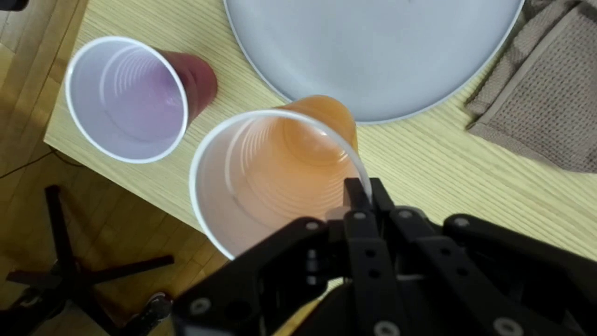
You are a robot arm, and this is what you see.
Q1. does the camera sit more than 6 cm from pixel (400, 314)
A1. Yep.

Q2. Determine whether pixel (479, 52) is located at a distance greater than 20 cm from the camera.
A2. Yep.

Q3. distance from camera to pixel (55, 38)? Reply in plain English.
A3. That's 110.8 cm.

Q4. How far away does pixel (383, 115) sit from the point where this was shot? Reply in plain English.
A4. The camera is 34.3 cm from pixel (383, 115).

Q5. Which is nearer in depth, pixel (5, 186) or pixel (129, 106)? Reply in plain English.
A5. Looks like pixel (129, 106).

Q6. Pixel (372, 93) — depth? Reply in plain English.
A6. About 33.7 cm.

